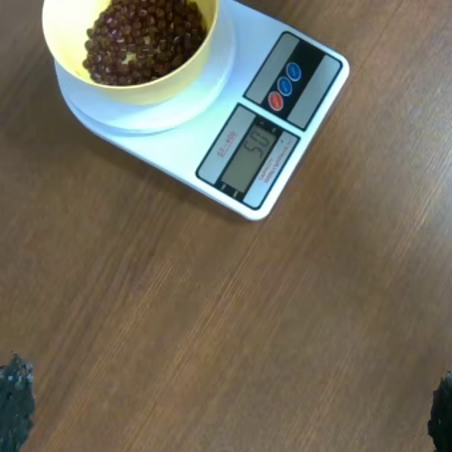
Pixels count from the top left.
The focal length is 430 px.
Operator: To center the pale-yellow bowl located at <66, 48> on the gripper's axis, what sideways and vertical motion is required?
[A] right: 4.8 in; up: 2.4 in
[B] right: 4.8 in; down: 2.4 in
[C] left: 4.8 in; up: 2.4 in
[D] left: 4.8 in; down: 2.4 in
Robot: [C]
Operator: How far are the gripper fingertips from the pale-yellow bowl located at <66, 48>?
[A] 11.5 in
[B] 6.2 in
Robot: [A]
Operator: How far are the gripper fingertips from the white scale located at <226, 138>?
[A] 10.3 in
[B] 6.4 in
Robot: [A]
